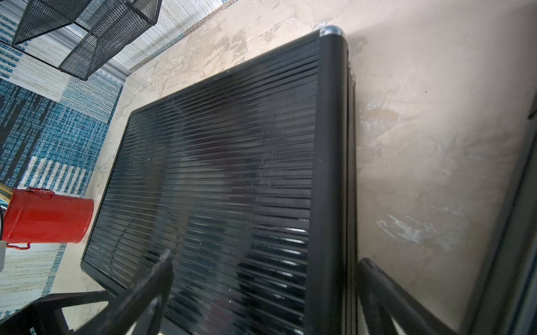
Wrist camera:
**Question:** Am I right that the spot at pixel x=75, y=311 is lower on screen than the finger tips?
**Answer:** Yes.

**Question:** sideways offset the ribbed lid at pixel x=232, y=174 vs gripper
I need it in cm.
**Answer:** Measured sideways from the fingers, the position of the ribbed lid at pixel x=232, y=174 is 2.7 cm left.

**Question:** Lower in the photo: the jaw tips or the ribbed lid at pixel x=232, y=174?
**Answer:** In the photo, the jaw tips appear lower than the ribbed lid at pixel x=232, y=174.

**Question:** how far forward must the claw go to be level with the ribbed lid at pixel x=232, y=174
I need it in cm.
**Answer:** Only counting the approach direction, the ribbed lid at pixel x=232, y=174 is forward of the fingertip plane by 6.7 cm.

